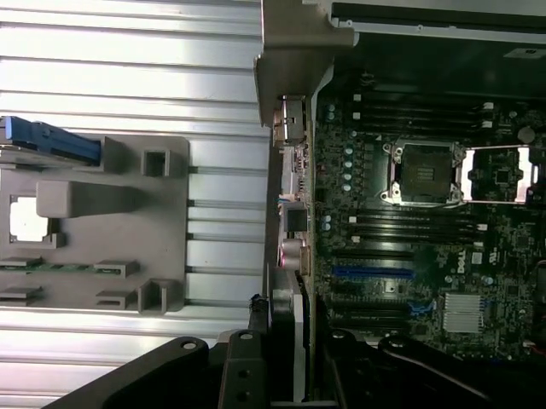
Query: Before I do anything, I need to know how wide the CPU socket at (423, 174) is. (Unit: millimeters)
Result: That'd be about 82 mm.
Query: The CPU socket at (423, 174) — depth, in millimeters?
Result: It's 380 mm away.
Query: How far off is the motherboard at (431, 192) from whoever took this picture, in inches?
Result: Its depth is about 15.0 in.
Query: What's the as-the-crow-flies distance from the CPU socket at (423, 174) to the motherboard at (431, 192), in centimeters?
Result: 2.2 cm
